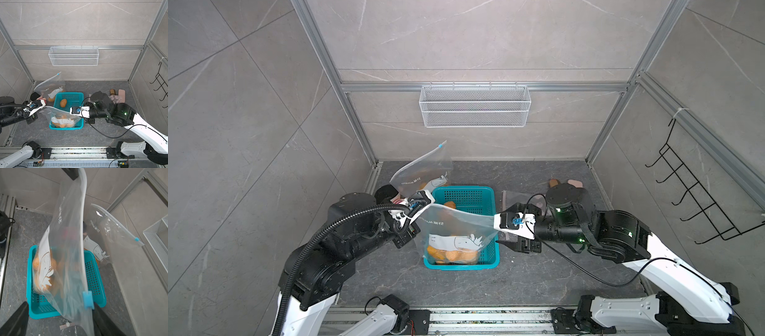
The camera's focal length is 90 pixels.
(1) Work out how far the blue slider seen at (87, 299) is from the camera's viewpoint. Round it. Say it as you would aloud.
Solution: three inches
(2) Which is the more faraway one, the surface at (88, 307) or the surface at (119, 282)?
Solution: the surface at (119, 282)
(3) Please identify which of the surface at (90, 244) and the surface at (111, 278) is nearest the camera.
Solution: the surface at (90, 244)
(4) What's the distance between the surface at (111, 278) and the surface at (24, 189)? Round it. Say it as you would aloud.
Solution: thirty-one inches
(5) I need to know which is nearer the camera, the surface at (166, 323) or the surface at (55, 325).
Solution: the surface at (55, 325)
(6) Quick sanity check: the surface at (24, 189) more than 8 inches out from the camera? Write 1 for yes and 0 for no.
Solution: 1
